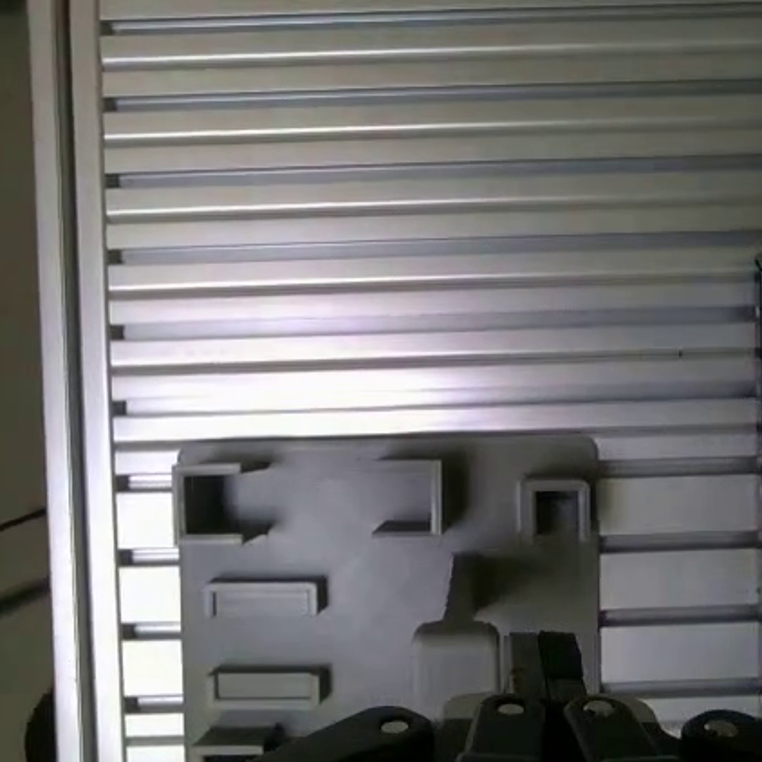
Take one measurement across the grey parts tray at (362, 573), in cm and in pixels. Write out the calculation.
Physical span ≈ 21.4 cm
Edges: (183, 611), (596, 594)
Apparent span = √((596 − 183)² + (611 − 594)²) = 413 px
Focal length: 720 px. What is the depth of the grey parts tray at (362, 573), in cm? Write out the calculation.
Distance from the camera = focal length × physical span ÷ apparent span = 720 × 21.4 ÷ 413 = 37.3 cm
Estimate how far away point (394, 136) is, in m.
0.369
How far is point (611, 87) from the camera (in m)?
0.367
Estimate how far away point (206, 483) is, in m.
0.353
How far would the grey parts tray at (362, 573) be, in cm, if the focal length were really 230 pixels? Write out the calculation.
Distance from the camera = focal length × physical span ÷ apparent span = 230 × 21.4 ÷ 413 = 11.9 cm
